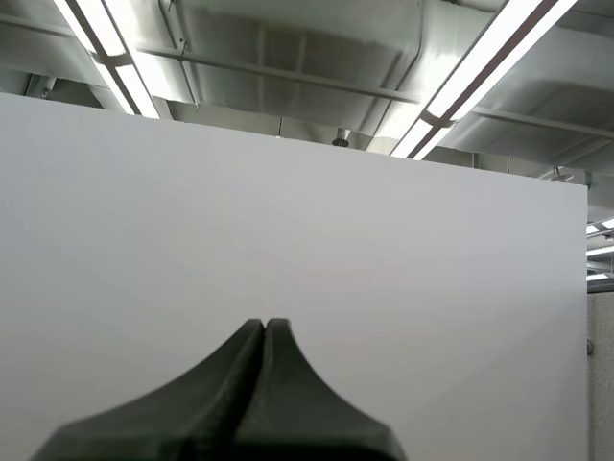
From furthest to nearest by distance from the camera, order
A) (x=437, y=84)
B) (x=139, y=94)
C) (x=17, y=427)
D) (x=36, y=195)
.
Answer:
(x=139, y=94) > (x=437, y=84) > (x=36, y=195) > (x=17, y=427)

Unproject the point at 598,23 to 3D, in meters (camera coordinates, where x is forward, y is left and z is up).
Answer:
(2.100, -1.640, 1.197)

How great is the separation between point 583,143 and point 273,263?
299.7 cm

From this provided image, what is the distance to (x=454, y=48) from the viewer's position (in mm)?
1964

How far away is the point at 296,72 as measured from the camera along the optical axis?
2.247m

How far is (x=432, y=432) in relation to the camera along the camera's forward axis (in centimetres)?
43.9

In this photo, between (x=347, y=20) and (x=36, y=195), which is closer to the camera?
(x=36, y=195)

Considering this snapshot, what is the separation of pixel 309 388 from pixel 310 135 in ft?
10.546

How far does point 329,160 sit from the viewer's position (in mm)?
498

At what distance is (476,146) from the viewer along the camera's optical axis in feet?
9.248

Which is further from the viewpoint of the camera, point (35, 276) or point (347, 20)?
point (347, 20)

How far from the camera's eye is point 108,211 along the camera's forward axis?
0.451 m

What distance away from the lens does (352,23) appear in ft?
6.253

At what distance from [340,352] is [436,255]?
17.5 cm

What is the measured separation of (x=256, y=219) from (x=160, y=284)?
138mm

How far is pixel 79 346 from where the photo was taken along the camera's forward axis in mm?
420

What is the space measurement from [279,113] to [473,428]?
8.450 ft

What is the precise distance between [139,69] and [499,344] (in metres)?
2.420

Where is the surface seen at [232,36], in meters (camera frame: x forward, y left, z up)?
(2.021, 0.420, 1.086)

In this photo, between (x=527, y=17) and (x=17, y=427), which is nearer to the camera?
(x=17, y=427)

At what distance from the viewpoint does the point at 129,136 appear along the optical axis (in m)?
0.475

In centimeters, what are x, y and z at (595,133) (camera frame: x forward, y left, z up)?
(247.7, -192.4, 67.6)

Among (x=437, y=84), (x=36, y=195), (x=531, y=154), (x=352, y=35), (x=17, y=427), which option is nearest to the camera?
(x=17, y=427)
